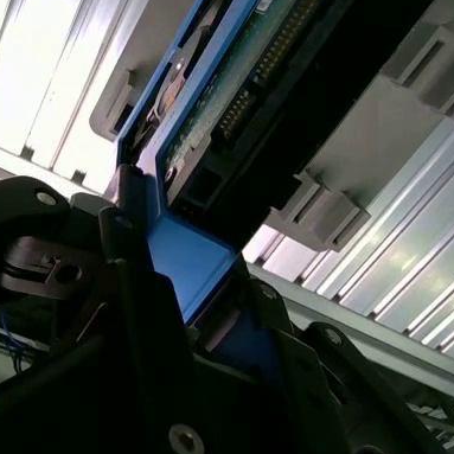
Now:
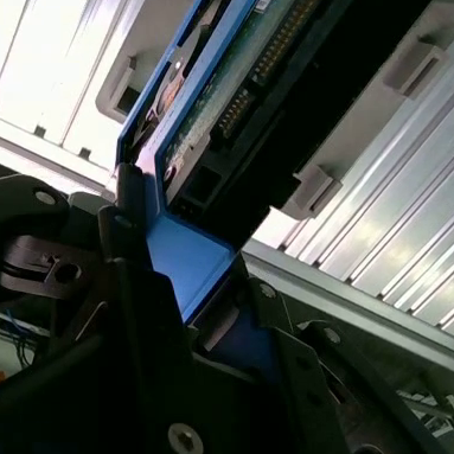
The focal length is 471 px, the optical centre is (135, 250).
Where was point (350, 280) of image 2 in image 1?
[373, 315]
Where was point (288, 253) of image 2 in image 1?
[306, 286]
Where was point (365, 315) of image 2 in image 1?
[389, 352]
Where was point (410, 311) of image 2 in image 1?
[439, 348]
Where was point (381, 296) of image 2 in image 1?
[407, 332]
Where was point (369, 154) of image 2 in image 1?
[399, 179]
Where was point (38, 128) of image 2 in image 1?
[25, 149]
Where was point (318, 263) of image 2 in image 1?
[338, 297]
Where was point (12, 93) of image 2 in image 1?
out of view
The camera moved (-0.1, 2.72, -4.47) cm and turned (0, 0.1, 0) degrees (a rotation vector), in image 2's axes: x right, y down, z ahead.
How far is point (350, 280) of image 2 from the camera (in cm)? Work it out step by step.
Match in image 1: (373, 315)
Lens distortion: small
With the camera's turn undone = (373, 315) rotated by (0, -0.1, 0) degrees = (372, 315)
Parallax in y = 315 - 280 = 35 px
Pixels from centre = 315 - 250 = 65 px
Depth = (focal length * move down - pixels from centre * move ahead) / parallax = (471 * 2.72 - 65 * (-4.47)) / 35 = (1281.12 - (-290.55)) / 35 = 1571.67 / 35 = 44.9 cm
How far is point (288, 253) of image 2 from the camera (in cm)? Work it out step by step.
Match in image 1: (306, 286)
Lens distortion: small
With the camera's turn undone = (306, 286) rotated by (0, -0.1, 0) degrees = (305, 286)
Parallax in y = 286 - 253 = 33 px
Pixels from centre = 286 - 250 = 36 px
Depth = (focal length * move down - pixels from centre * move ahead) / parallax = (471 * 2.72 - 36 * (-4.47)) / 33 = (1281.12 - (-160.92)) / 33 = 1442.04 / 33 = 43.7 cm
